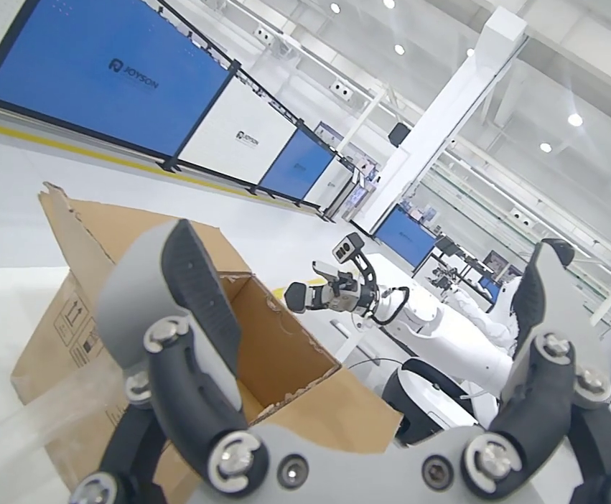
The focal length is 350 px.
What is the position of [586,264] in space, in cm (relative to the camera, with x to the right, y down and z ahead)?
(543.4, 28.4, 584.0)

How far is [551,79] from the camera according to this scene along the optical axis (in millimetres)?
4435

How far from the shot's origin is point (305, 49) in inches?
253.87

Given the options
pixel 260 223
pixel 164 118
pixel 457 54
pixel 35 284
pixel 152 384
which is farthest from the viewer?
pixel 457 54

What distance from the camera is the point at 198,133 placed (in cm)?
337.2

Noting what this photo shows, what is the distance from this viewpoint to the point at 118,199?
236.0 centimetres

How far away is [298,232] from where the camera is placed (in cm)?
444.3

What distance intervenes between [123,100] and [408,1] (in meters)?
4.93

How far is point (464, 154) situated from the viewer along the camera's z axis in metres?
6.39

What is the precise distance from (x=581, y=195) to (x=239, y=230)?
20.513 ft

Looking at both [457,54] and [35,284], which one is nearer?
[35,284]

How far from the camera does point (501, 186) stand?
6092 mm

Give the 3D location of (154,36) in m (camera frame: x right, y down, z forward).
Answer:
(-1.070, -1.511, 2.456)

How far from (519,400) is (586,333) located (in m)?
0.03

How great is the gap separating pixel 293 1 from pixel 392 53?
86.86 inches

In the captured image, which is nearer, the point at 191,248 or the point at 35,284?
the point at 191,248

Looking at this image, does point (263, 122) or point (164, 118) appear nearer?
point (164, 118)

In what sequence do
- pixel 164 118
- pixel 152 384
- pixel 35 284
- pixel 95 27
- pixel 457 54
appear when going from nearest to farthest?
pixel 152 384 → pixel 35 284 → pixel 95 27 → pixel 164 118 → pixel 457 54

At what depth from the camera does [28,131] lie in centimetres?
230.2

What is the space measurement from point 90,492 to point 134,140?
335.2 centimetres

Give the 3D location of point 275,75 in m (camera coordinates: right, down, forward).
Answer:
(-0.606, -3.457, 6.639)

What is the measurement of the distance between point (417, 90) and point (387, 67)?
2.459ft

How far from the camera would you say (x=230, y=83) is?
3.20m
